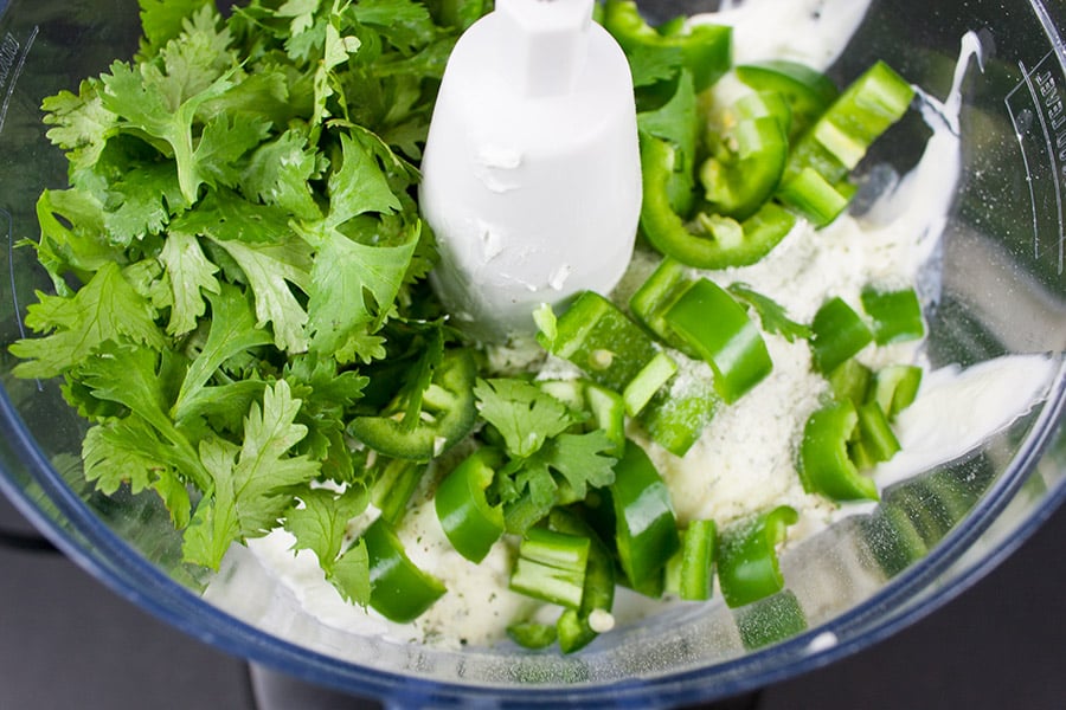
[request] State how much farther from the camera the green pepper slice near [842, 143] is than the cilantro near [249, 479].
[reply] 0.068 m
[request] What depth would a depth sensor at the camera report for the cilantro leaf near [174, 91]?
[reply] 0.329 m
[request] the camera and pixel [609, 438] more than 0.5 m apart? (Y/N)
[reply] N
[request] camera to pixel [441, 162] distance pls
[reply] 0.331 m
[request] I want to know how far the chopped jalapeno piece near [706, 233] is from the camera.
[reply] 0.366 m
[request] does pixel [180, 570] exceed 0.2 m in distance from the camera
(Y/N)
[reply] Y
